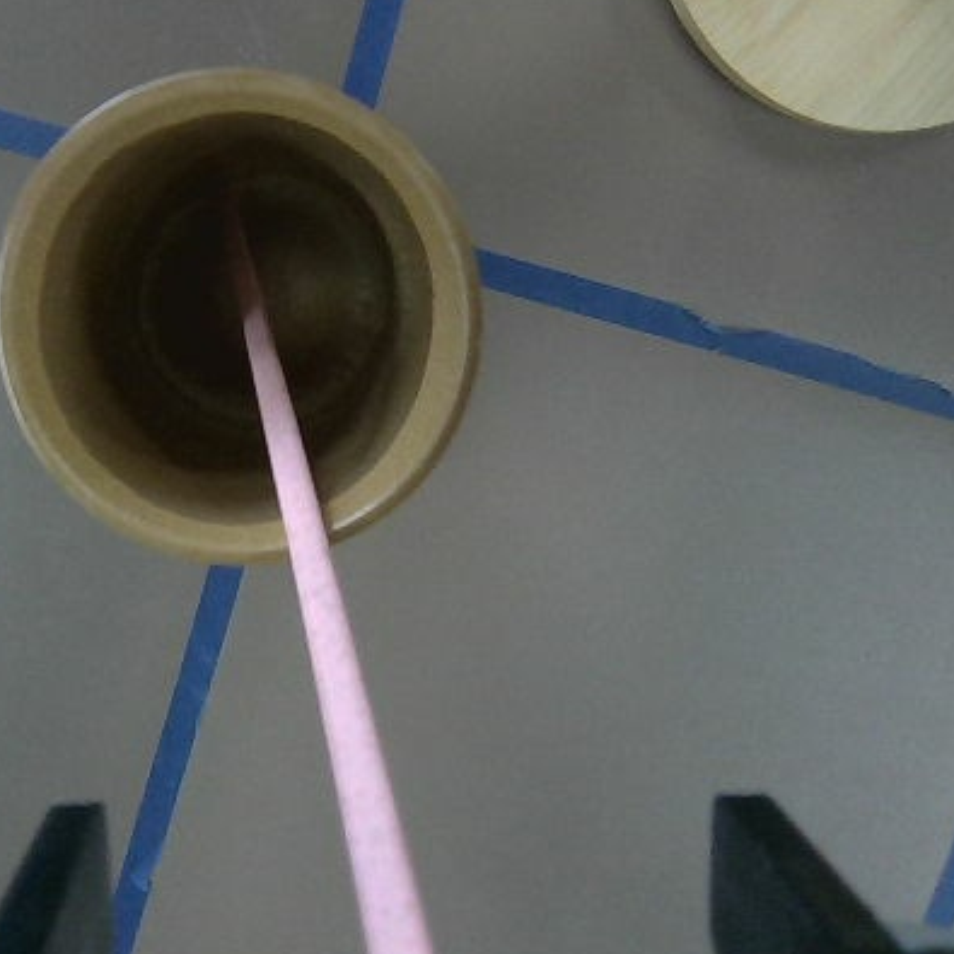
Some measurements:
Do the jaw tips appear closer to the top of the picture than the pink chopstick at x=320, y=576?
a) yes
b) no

b) no

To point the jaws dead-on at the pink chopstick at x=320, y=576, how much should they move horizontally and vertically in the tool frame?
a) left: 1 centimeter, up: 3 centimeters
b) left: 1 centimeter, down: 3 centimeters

a) left: 1 centimeter, up: 3 centimeters

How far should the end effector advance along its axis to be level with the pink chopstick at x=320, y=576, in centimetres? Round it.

2 centimeters

